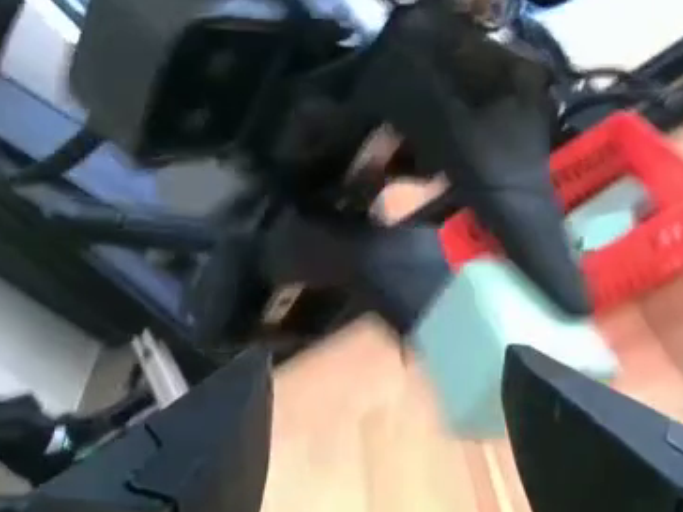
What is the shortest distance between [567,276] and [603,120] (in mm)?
365

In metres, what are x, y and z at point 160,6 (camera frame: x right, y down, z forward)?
(-0.043, -0.060, 0.146)

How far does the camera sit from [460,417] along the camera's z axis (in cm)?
13.7

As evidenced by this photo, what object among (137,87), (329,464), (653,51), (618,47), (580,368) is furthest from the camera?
(618,47)

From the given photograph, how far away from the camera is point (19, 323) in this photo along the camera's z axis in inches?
118.21

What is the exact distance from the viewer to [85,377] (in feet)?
10.36

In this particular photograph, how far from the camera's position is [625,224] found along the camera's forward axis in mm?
378

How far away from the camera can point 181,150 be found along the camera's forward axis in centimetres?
17.0

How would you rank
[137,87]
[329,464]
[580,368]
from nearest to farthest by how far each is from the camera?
[580,368], [137,87], [329,464]

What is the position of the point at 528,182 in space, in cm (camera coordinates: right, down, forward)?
(4.5, -1.8, 14.9)

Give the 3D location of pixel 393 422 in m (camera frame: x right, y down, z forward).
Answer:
(0.037, 0.120, 0.435)

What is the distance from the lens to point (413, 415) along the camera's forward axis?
16.83 inches

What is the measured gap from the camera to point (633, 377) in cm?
34.4

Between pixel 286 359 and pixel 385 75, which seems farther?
pixel 286 359

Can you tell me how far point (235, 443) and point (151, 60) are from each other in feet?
0.34

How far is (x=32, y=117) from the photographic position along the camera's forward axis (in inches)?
106.96

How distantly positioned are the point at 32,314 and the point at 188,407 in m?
3.38

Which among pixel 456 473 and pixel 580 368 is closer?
pixel 580 368

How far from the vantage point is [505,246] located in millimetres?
143

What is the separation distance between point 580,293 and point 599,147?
1.070 feet

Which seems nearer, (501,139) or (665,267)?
(501,139)

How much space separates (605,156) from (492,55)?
0.30m

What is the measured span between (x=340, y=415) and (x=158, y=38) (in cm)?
37.4
